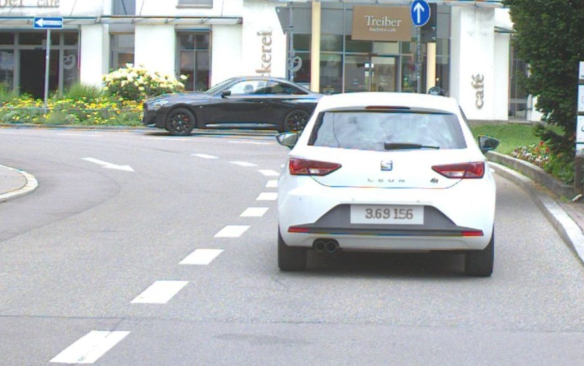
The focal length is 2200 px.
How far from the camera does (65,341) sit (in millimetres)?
12936

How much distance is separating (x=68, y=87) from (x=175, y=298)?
138 ft

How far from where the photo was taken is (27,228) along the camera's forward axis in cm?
2267

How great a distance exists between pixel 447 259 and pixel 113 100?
4040cm

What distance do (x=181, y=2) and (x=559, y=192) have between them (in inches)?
1496

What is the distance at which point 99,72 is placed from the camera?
216ft

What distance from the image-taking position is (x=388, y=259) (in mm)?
16796

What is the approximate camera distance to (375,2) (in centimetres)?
6299

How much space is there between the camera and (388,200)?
54.3 ft

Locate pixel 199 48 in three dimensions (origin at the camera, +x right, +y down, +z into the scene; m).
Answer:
(-2.75, -3.94, 64.81)

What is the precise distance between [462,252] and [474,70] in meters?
49.6

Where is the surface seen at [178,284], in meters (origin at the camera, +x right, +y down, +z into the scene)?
(-0.85, 0.75, 16.53)

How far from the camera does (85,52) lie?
57.1 m

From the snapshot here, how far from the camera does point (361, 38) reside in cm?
6479

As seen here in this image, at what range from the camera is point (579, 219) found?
22.9 metres

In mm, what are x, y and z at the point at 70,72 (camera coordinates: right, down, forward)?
(-7037, -3470, 70019)
